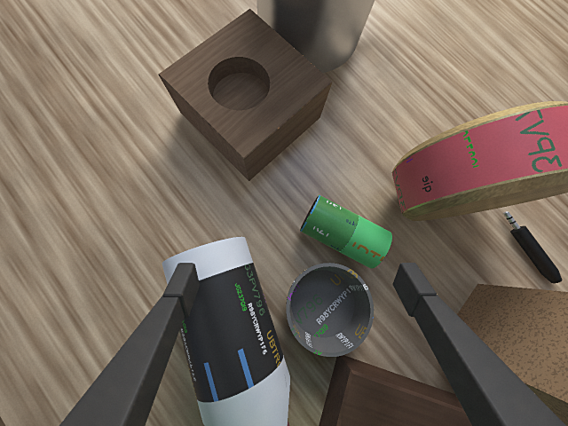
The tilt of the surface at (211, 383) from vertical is 67 deg.
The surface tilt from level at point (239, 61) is 89 deg.
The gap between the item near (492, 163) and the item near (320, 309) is 4.4 cm.
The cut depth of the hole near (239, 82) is 1.3 cm.
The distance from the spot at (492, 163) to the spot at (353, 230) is 6.8 cm.
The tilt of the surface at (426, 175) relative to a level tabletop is 72 deg.
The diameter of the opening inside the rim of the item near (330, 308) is 4.5 cm.
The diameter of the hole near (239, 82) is 3.6 cm.
